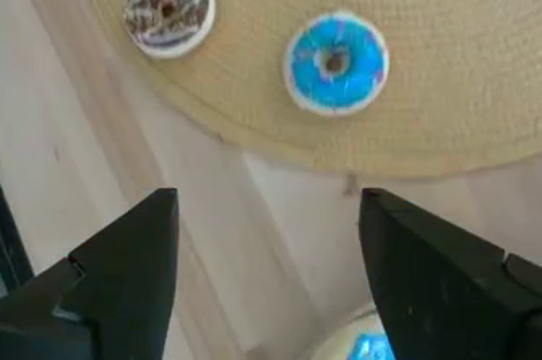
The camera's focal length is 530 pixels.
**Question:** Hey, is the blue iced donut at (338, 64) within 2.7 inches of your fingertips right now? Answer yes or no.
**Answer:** no

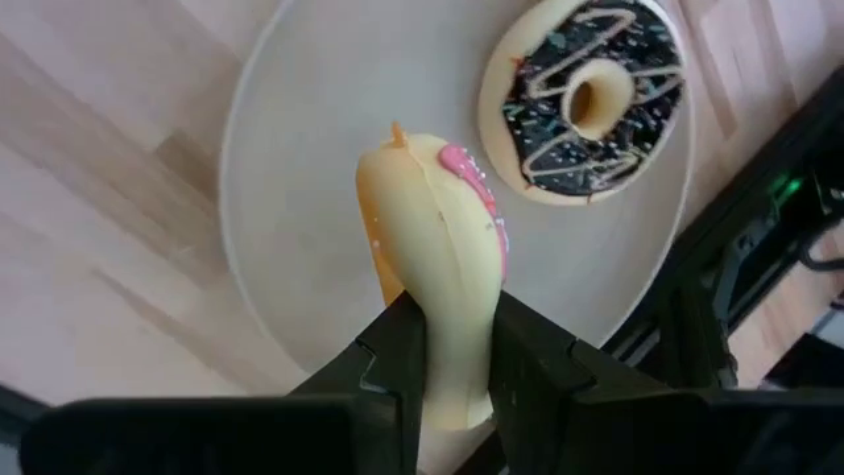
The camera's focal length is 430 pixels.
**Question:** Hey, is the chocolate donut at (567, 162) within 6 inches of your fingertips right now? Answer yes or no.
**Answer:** yes

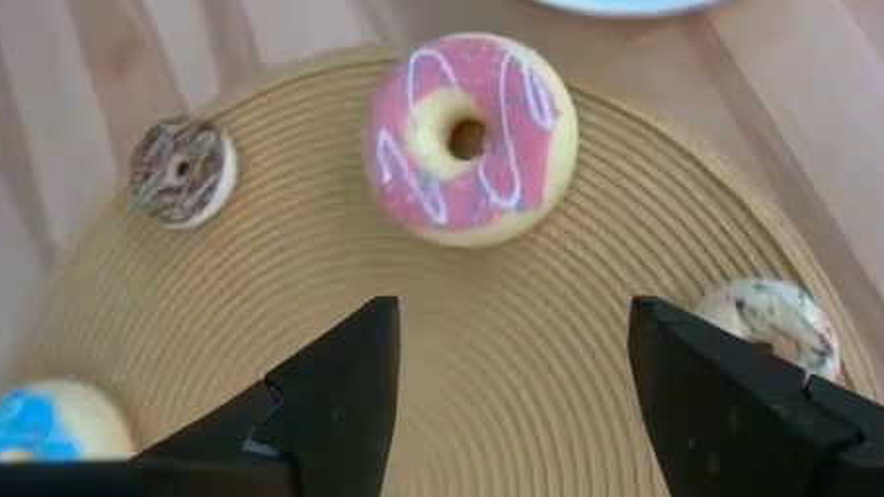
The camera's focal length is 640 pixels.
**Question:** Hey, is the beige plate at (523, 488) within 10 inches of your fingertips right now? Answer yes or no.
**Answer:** yes

